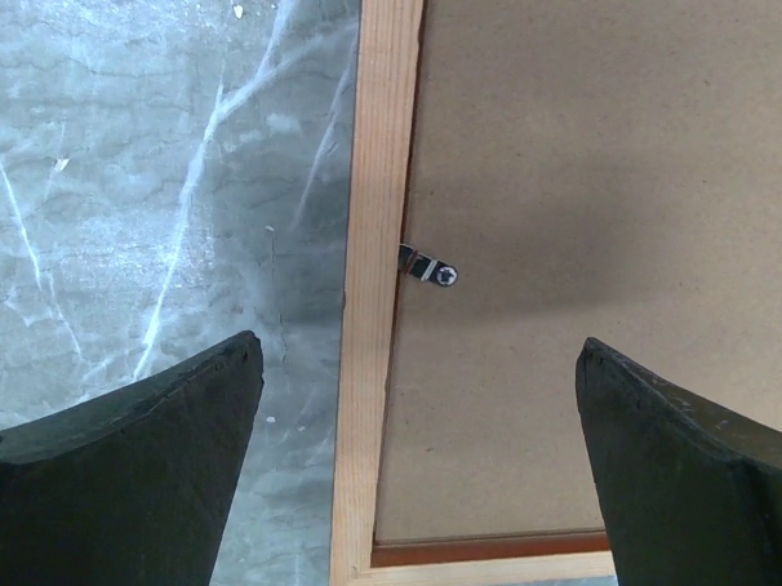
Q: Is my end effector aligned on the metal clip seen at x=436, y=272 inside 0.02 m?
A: yes
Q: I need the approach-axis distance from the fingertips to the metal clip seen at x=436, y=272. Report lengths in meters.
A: about 0.032 m
